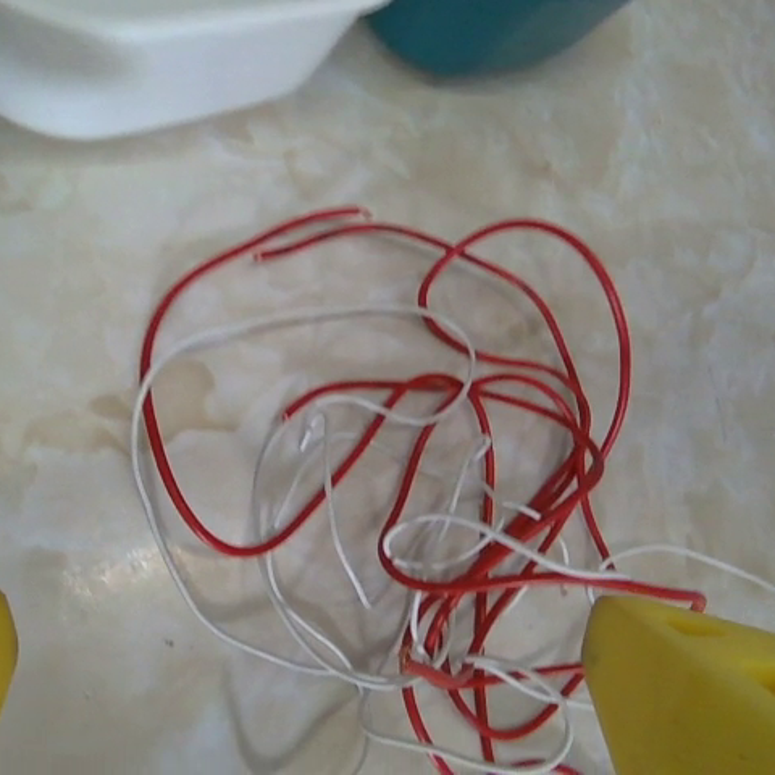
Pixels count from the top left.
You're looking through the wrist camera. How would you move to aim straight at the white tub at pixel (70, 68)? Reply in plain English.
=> 61 mm left and 76 mm up in the end effector's frame.
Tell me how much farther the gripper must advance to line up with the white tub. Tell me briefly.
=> About 116 mm.
